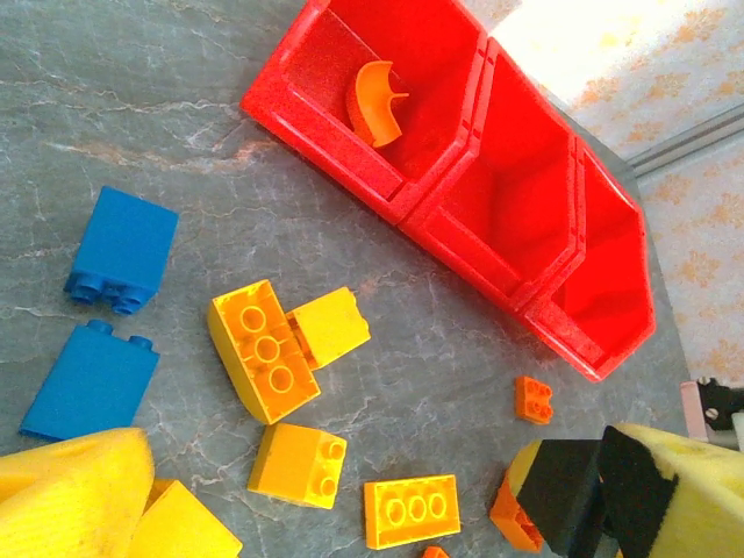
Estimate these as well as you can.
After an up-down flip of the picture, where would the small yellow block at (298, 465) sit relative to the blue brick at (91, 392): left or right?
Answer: Right.
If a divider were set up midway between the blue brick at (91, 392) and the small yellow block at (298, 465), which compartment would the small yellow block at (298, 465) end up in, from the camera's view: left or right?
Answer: Right.
